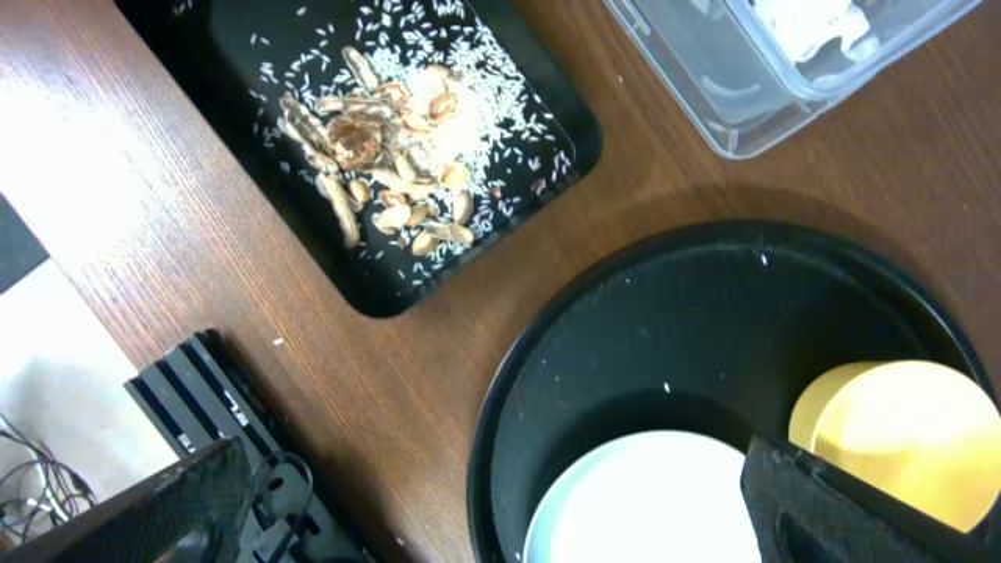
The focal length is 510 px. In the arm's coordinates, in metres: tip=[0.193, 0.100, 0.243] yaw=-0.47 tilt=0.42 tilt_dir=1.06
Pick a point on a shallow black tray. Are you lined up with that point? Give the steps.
Shallow black tray: pixel (731, 307)
Spot straight below the gripper: (493, 319)
Offset right in the image ~ 0.165 m
Offset up in the image ~ 0.010 m
Image right, in the arm's axes = (cos(yaw), sin(yaw)) = (cos(-0.47), sin(-0.47)) = (0.892, -0.453)
Image up, in the arm's axes = (-sin(yaw), cos(yaw)) = (0.453, 0.892)
Move = offset right * image right + offset up * image up = 0.165 * (0.892, -0.453) + 0.010 * (0.453, 0.892) = (0.152, -0.066) m
Target = tip + move = (0.193, 0.100) + (0.152, -0.066) = (0.345, 0.034) m
Length of the move = sqrt(0.152**2 + (-0.066)**2) = 0.166 m
Lined up (within 0.02 m)? 0.166 >= 0.02, so no
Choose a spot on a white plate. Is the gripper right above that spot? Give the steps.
White plate: pixel (645, 502)
Spot straight below the gripper: (493, 319)
Offset right in the image ~ 0.109 m
Offset up in the image ~ -0.130 m
Image right, in the arm's axes = (cos(yaw), sin(yaw)) = (cos(-0.47), sin(-0.47)) = (0.892, -0.453)
Image up, in the arm's axes = (-sin(yaw), cos(yaw)) = (0.453, 0.892)
Move = offset right * image right + offset up * image up = 0.109 * (0.892, -0.453) + (-0.130) * (0.453, 0.892) = (0.038, -0.165) m
Target = tip + move = (0.193, 0.100) + (0.038, -0.165) = (0.231, -0.065) m
Length of the move = sqrt(0.038**2 + (-0.165)**2) = 0.169 m
Lined up (within 0.02 m)? 0.169 >= 0.02, so no
